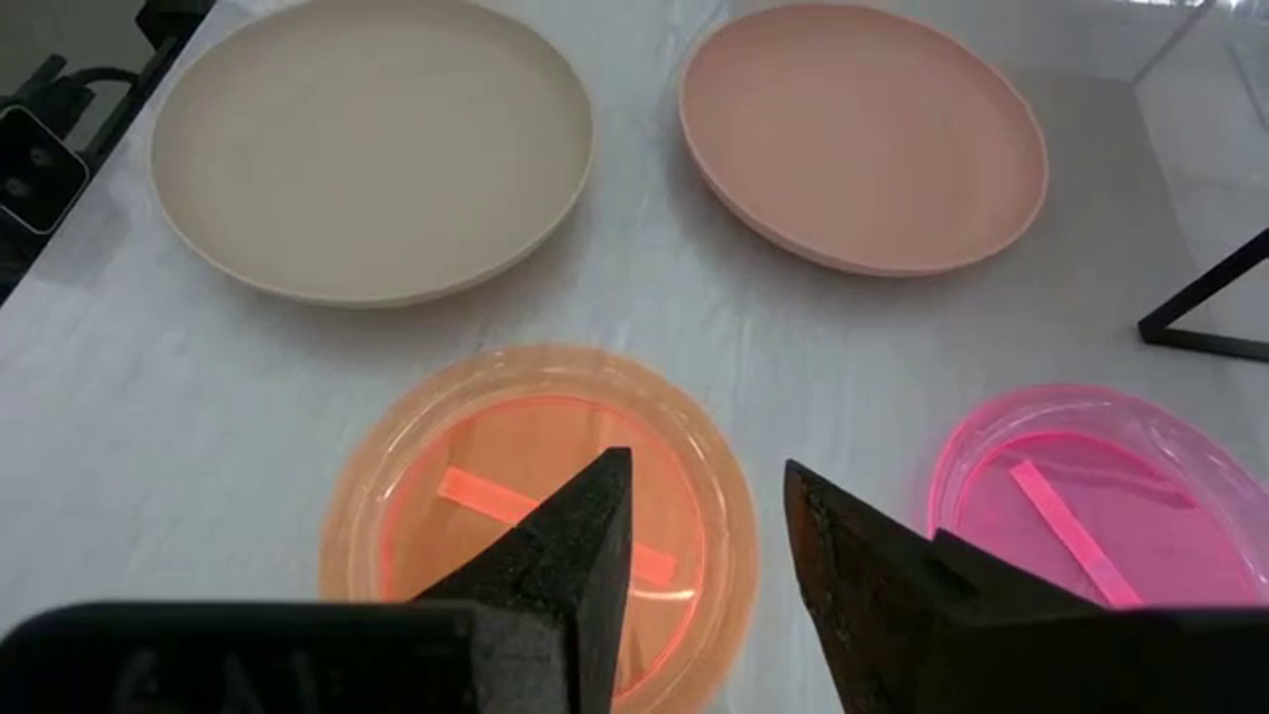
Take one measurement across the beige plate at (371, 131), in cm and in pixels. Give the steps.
Real size ≈ 18.8 cm
Opposite edges: (153, 153), (589, 153)
Size in pixels = 589 - 153 = 436 px
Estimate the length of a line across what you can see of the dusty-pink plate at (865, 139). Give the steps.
Real size ≈ 18.8 cm
Opposite edges: (686, 70), (1037, 210)
Size in pixels = sqrt((1037 - 686)^2 + (210 - 70)^2) = 378 px
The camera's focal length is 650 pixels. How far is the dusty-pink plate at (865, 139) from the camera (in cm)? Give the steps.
Distance = focal length * real size / size in pixels = 650 * 18.8 / 378 = 32.3 cm
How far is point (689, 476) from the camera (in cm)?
25.3
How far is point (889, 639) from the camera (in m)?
0.068
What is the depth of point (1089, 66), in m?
0.407
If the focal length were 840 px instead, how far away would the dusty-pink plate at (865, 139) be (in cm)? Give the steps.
Distance = focal length * real size / size in pixels = 840 * 18.8 / 378 = 41.8 cm
